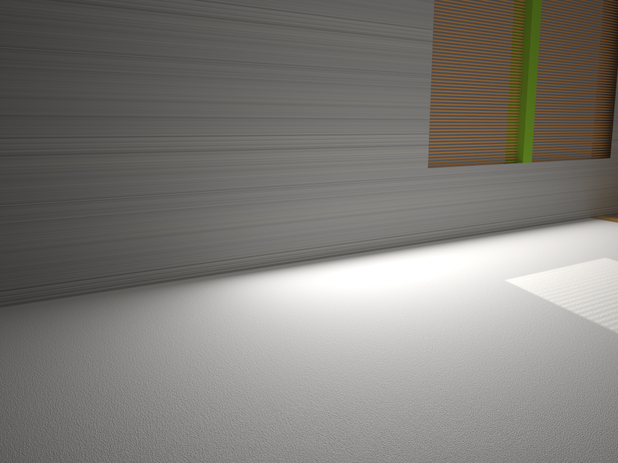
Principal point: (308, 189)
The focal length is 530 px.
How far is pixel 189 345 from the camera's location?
8.42ft

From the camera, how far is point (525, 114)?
5218 millimetres

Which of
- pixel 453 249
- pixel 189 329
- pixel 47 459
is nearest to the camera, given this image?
pixel 47 459

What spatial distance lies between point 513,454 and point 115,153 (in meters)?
2.63

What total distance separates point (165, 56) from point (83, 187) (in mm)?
950

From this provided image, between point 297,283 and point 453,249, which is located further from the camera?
point 453,249

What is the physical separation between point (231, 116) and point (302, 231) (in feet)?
3.36

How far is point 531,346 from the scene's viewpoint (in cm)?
258

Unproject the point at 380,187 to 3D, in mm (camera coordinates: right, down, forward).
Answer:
(587, -9, 4379)

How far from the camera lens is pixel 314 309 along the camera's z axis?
3.06m

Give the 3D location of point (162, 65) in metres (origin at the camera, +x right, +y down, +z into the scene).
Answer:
(-0.92, -0.78, 3.35)

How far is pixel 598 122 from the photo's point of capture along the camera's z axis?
5996 mm

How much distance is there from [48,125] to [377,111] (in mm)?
2389

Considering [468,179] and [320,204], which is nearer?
[320,204]

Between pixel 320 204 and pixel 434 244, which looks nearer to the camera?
pixel 320 204

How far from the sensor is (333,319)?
291 centimetres

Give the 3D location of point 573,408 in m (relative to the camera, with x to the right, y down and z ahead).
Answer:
(1.01, 0.84, 2.03)

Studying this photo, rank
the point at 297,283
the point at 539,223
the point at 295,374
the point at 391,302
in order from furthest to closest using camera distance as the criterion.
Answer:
the point at 539,223, the point at 297,283, the point at 391,302, the point at 295,374

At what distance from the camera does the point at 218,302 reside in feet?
10.4

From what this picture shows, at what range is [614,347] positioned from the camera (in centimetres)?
258

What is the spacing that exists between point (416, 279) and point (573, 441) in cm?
185

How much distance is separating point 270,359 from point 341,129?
2136mm

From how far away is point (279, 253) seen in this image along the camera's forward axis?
3957mm
